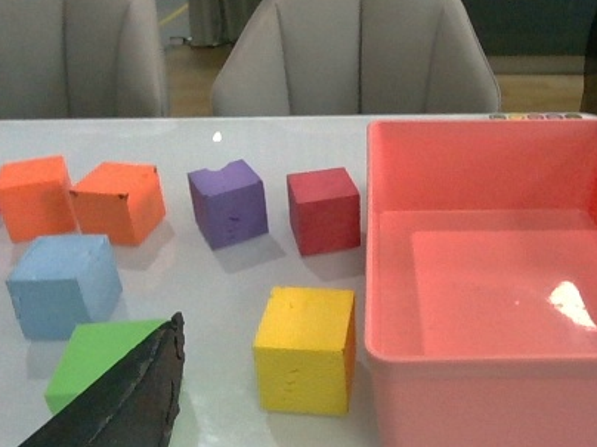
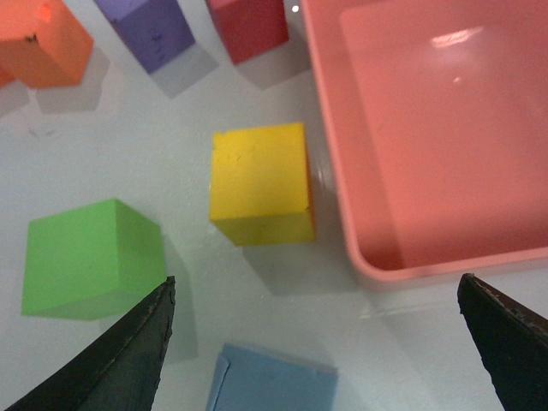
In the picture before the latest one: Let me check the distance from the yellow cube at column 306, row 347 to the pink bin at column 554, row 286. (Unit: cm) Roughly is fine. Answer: The segment joining the yellow cube at column 306, row 347 and the pink bin at column 554, row 286 has a length of 25 cm.
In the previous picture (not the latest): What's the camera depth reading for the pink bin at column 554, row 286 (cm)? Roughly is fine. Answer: The camera's distance to the pink bin at column 554, row 286 comes out to 50 cm.
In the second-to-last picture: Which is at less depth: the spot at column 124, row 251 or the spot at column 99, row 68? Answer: Comparing the spot at column 124, row 251 with the spot at column 99, row 68, the nearer to the camera is the spot at column 124, row 251.
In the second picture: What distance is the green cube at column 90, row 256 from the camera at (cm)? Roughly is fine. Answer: Measured from the camera, the green cube at column 90, row 256 is 20 cm away.
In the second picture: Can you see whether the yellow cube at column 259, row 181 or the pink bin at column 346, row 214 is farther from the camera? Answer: Ranking the yellow cube at column 259, row 181 and the pink bin at column 346, row 214 by depth, the farther comes out as the yellow cube.
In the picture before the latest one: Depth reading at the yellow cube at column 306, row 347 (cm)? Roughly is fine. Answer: The range from the camera to the yellow cube at column 306, row 347 is 38 cm.
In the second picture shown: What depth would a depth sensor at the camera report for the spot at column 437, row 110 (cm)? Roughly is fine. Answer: The picture puts the spot at column 437, row 110 at a depth of 27 cm.
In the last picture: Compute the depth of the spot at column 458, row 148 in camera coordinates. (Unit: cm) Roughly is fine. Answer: From the look of it, the spot at column 458, row 148 is 26 cm from the camera.
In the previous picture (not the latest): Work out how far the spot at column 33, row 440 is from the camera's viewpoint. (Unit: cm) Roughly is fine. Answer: The camera sees the spot at column 33, row 440 at a depth of 8 cm.
